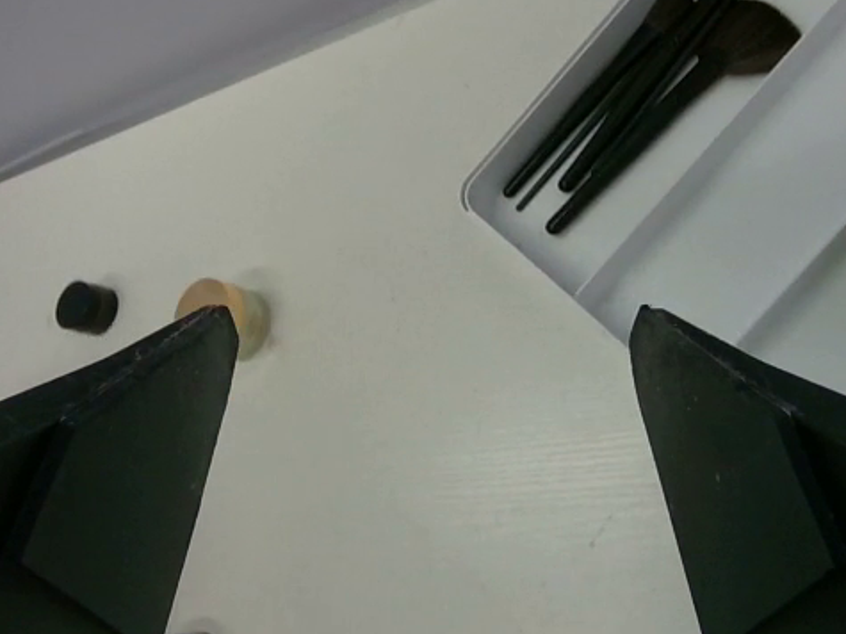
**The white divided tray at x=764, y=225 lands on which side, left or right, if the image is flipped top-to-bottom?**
Right.

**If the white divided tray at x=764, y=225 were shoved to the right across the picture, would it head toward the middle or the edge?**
The edge.

